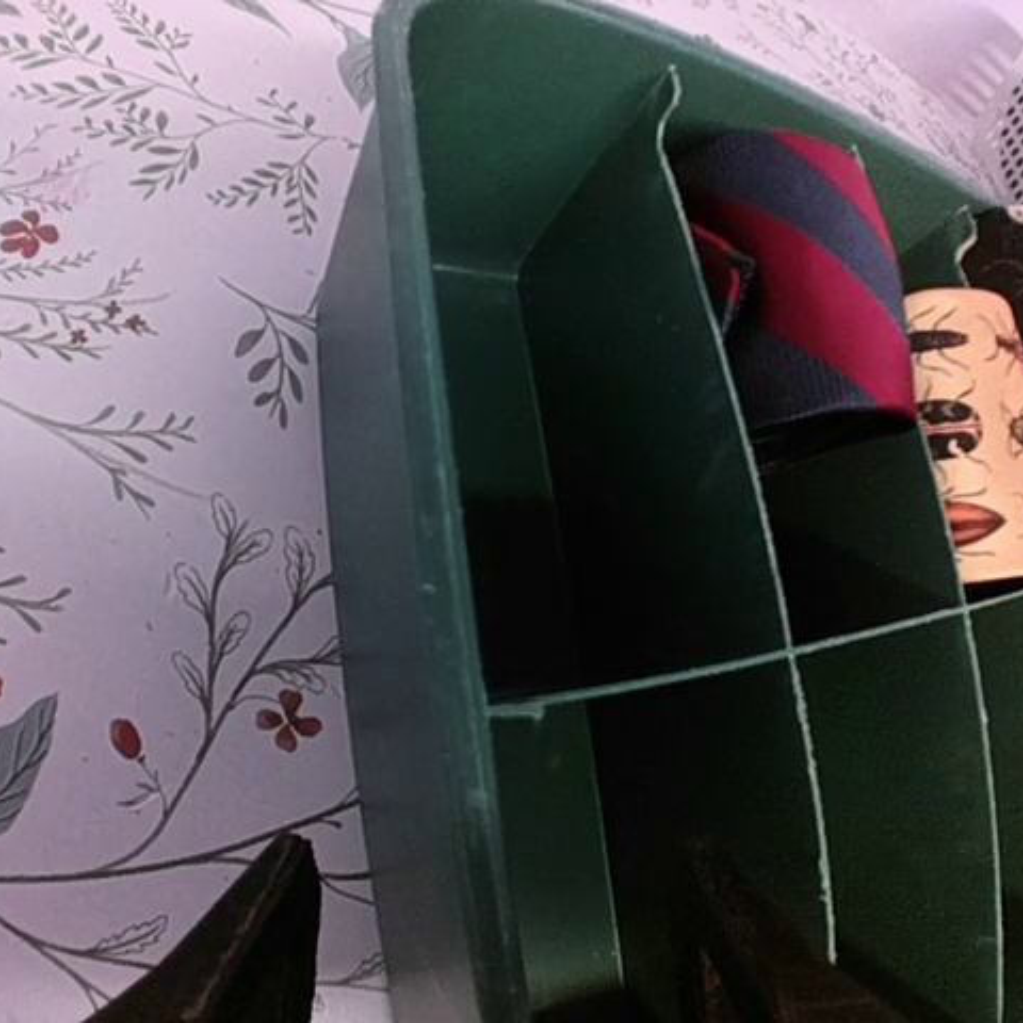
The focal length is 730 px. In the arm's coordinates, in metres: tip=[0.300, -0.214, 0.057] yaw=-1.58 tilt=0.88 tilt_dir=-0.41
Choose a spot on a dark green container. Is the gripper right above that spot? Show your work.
Dark green container: at (625, 644)
Spot straight below the gripper: (392, 831)
Gap right in the image: about 0.042 m
Gap up in the image: about 0.038 m
Image right, in the arm's axes = (cos(yaw), sin(yaw)) = (cos(-1.58), sin(-1.58)) = (-0.009, -1.000)
Image up, in the arm's axes = (-sin(yaw), cos(yaw)) = (1.000, -0.009)
Move = gap right * image right + gap up * image up = 0.042 * (-0.009, -1.000) + 0.038 * (1.000, -0.009) = (0.038, -0.042) m
Goal = tip + move = (0.300, -0.214) + (0.038, -0.042) = (0.338, -0.256) m
Distance to move = sqrt(0.038^2 + (-0.042)^2) = 0.057 m
Lined up (within 0.02 m)? 0.057 >= 0.02, so no
